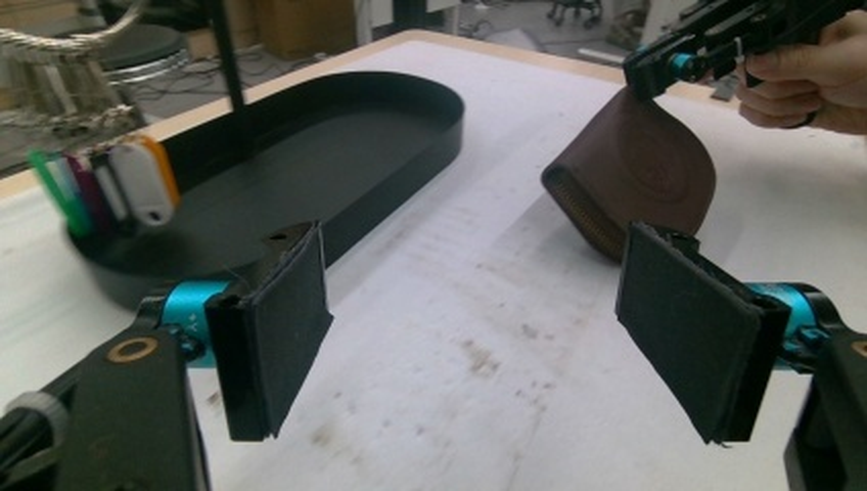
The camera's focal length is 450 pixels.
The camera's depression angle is 40 deg.
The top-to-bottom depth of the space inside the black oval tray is 28mm.
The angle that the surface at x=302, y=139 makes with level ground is 2 deg.
